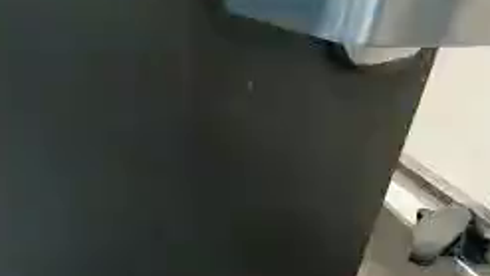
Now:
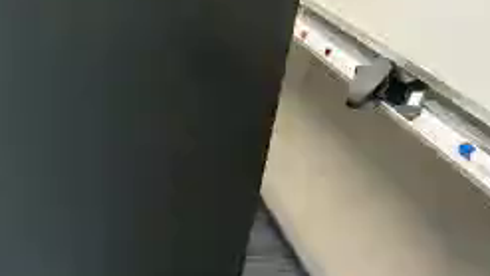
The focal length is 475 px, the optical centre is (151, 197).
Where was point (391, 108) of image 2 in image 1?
[471, 270]
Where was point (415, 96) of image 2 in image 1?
out of view
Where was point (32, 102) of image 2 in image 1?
out of view
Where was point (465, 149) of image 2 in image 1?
out of view
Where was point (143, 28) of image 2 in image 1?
[155, 203]
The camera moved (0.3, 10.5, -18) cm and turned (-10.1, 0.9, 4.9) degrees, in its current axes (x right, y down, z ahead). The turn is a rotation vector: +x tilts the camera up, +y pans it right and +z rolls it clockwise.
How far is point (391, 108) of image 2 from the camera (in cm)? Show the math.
Same point in image 1: (471, 270)
Lens distortion: small
Corrected for the turn = (471, 270) rotated by (10.1, -0.9, -4.9) degrees = (460, 159)
Disparity in x = 460 - 391 = 69 px
Pixels from centre = 460 - 151 = 309 px
Depth = (focal length * move right - pixels from centre * move ahead) / disparity = (475 * 0.3 - 309 * (-18)) / 69 = (142.5 - (-5562)) / 69 = 5704.5 / 69 = 82.7 cm
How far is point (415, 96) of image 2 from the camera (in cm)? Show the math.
Same point in image 1: out of view, so can't triangulate
Estimated depth ≈ 82.5 cm
